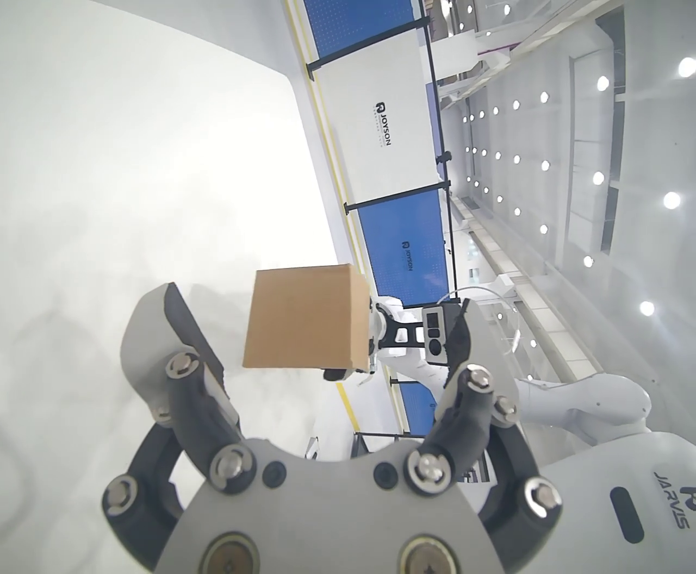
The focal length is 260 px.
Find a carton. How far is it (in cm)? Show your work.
Pixel: (305, 317)
Edges: (306, 368), (313, 266)
Size in the image = sqrt((313 - 306)**2 + (368 - 266)**2) = 102 px
Actual size ~ 7.8 cm
Depth = focal length * actual size / size in the image = 260 * 7.8 / 102 = 19.9 cm
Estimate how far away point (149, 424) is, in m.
0.20
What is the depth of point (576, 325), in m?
4.72
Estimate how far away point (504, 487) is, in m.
0.07
